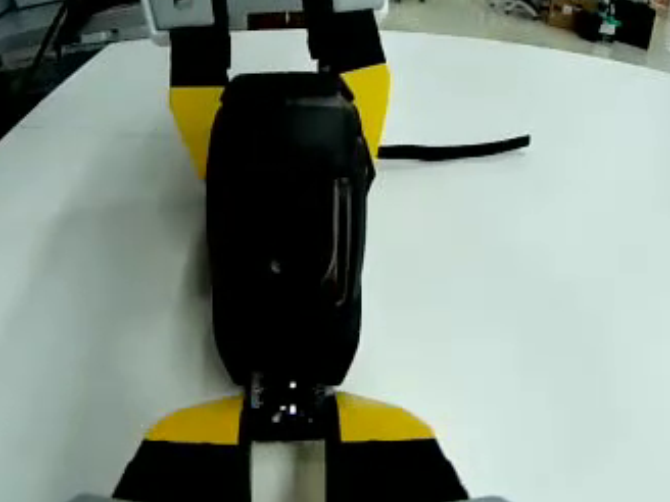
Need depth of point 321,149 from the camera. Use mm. 108 mm
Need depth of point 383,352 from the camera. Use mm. 157 mm
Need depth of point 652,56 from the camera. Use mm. 3284 mm
